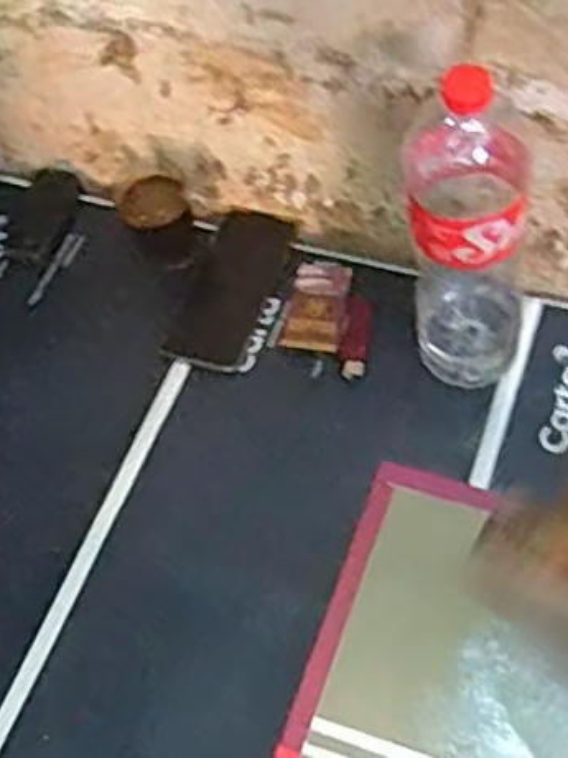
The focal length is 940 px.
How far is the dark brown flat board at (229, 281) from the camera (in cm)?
89.8
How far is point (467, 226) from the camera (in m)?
0.67
